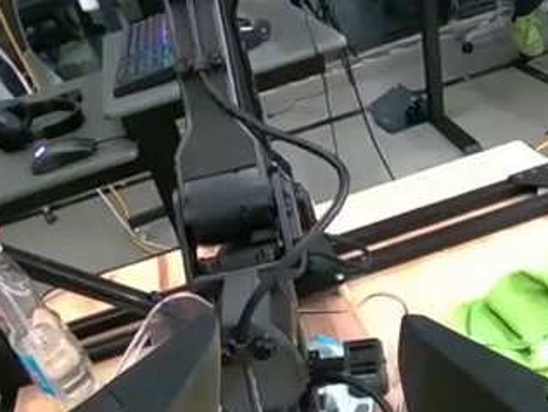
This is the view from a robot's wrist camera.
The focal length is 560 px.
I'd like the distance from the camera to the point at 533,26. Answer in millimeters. 3000
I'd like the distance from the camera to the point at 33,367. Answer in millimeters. 551
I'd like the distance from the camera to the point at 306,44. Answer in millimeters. 1056
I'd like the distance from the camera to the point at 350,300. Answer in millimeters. 661
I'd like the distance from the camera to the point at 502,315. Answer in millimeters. 547
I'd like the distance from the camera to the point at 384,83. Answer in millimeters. 3286
